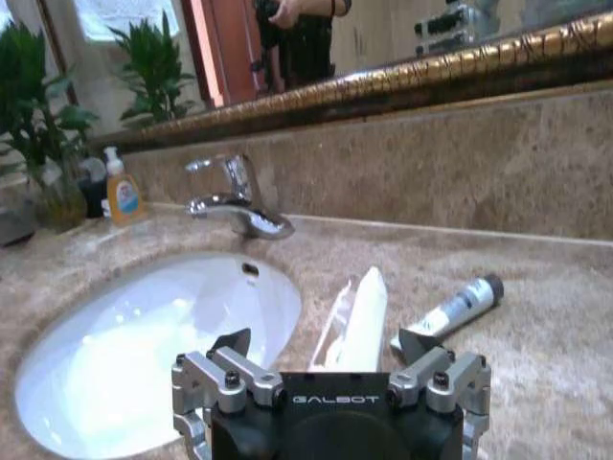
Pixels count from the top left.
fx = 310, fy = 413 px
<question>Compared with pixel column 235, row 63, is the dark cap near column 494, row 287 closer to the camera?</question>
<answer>Yes</answer>
